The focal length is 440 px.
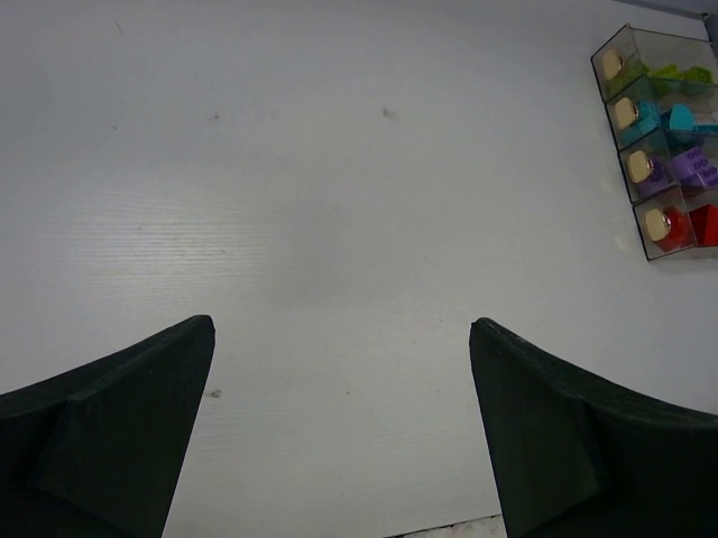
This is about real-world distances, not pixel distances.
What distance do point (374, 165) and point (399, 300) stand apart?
15.3 cm

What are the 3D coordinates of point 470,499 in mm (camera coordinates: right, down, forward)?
(112, 216, 420)

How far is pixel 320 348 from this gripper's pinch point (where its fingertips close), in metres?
0.274

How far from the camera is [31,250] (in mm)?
368

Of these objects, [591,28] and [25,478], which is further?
[591,28]

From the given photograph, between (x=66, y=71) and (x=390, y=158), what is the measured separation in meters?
0.332

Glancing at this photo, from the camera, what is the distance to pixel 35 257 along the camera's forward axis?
1.205 ft

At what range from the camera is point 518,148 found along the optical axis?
21.70 inches

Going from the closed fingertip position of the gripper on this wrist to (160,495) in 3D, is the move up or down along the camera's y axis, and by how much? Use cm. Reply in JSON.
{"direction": "down", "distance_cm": 3.9}

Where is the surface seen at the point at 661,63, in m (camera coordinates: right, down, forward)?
(0.471, -0.326, 0.665)

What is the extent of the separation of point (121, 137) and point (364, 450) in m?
0.373

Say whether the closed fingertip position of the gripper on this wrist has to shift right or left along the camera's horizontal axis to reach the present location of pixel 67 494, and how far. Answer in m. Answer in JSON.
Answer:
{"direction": "left", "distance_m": 0.044}

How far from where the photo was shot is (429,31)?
1.835 feet

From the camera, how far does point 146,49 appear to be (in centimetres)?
44.3

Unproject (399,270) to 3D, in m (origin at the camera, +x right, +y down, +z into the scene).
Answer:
(0.048, -0.005, 0.461)

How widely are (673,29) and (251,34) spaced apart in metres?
0.692

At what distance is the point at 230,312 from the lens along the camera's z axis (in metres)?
0.401

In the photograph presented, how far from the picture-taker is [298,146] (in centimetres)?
46.4

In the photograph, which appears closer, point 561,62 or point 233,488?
point 233,488

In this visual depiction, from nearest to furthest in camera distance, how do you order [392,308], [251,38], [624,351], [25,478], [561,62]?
[25,478] → [392,308] → [251,38] → [624,351] → [561,62]

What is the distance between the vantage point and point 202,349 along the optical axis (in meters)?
0.140

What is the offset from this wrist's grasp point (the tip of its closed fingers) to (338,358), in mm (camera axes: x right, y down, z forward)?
(-10, 62, 269)

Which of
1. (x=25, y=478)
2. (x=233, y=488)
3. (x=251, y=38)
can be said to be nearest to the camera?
(x=25, y=478)

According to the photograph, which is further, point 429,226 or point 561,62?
point 561,62

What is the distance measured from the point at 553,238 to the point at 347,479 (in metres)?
0.365

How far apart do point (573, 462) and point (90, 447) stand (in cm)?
8.9

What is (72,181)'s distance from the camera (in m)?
0.391
